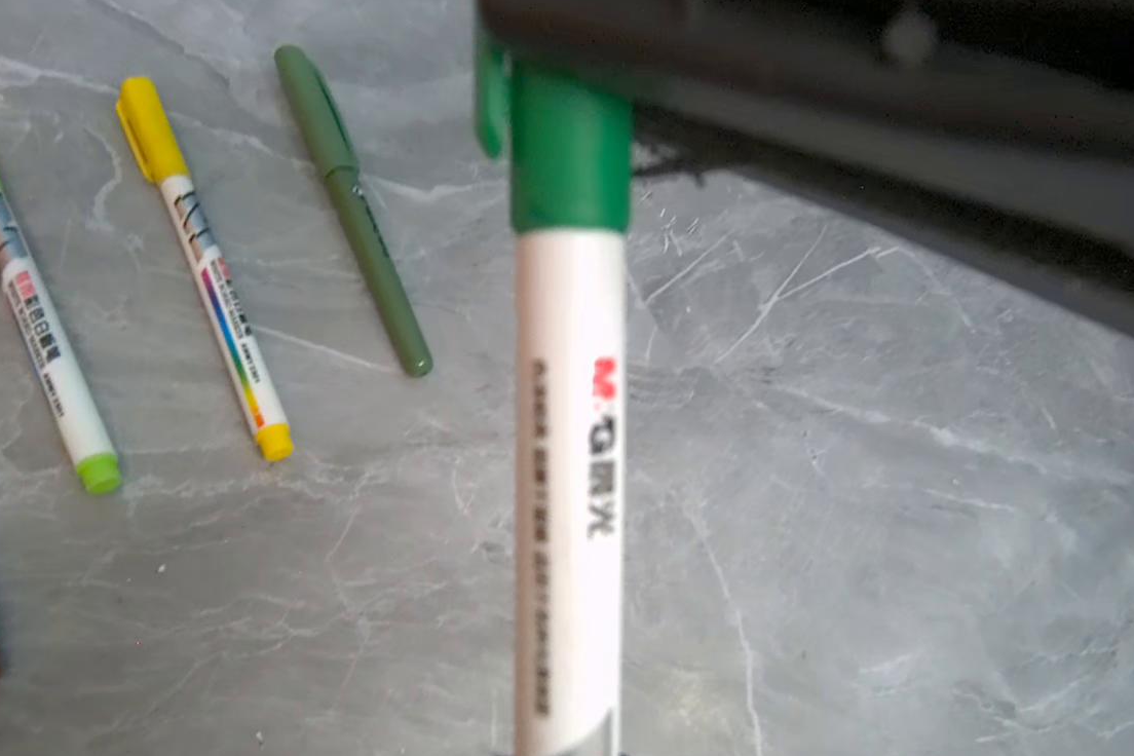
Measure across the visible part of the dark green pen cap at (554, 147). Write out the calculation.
Actual size ≈ 1.0 cm
Opposite edges: (509, 147), (631, 147)
Size in the image = 631 − 509 = 122 px
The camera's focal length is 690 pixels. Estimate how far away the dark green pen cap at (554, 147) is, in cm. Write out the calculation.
Distance = focal length × actual size / size in the image = 690 × 1.0 / 122 = 5.7 cm
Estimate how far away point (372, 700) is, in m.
0.20
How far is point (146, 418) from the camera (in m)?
0.21
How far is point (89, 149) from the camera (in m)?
0.24
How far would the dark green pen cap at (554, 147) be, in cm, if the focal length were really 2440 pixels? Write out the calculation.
Distance = focal length × actual size / size in the image = 2440 × 1.0 / 122 = 20.0 cm
